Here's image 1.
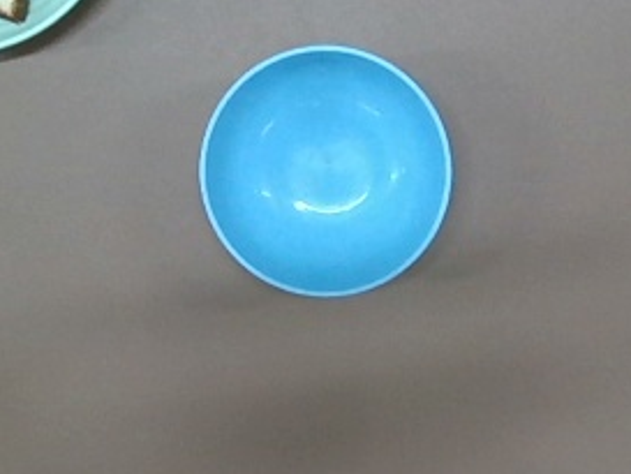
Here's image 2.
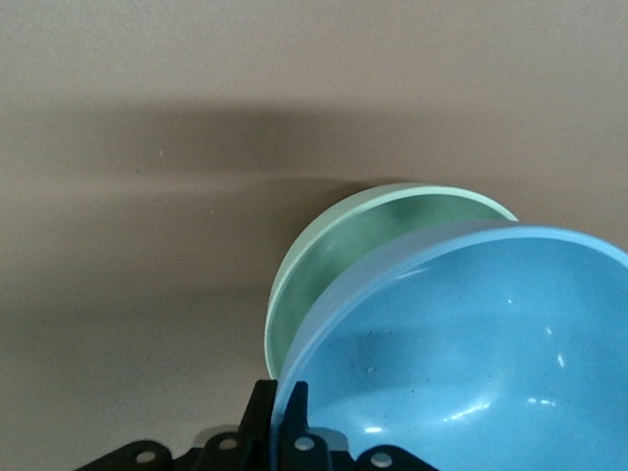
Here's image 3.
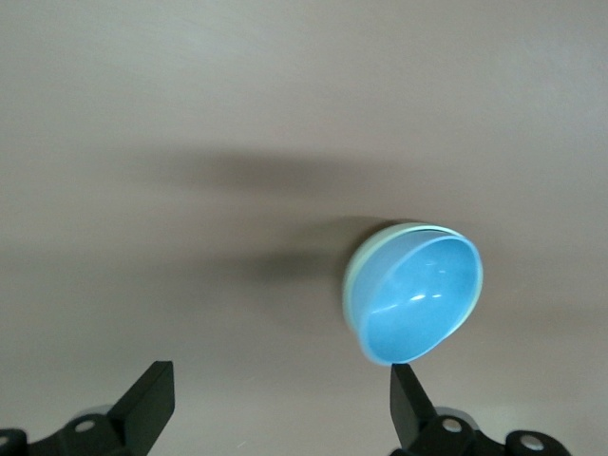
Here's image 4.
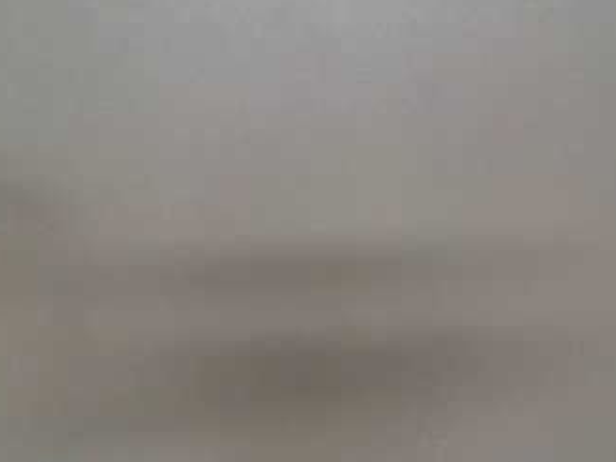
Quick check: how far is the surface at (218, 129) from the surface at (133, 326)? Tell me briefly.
Around 17.0cm, point to point.

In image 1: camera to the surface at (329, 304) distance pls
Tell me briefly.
Roughly 55.0cm.

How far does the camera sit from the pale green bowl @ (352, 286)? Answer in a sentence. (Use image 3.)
I'd estimate 33.1cm.

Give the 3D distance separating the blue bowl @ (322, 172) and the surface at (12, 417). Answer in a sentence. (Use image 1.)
It's about 25.2cm.

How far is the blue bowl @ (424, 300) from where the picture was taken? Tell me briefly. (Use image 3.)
36.9cm.

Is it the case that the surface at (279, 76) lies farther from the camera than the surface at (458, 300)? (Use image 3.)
nope

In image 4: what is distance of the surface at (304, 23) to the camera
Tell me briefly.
Somewhere near 52.6cm.

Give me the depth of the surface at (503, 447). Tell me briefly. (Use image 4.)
59.0cm from the camera.

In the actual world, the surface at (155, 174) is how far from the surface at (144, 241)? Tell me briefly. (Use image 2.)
Looks like 3.4cm.

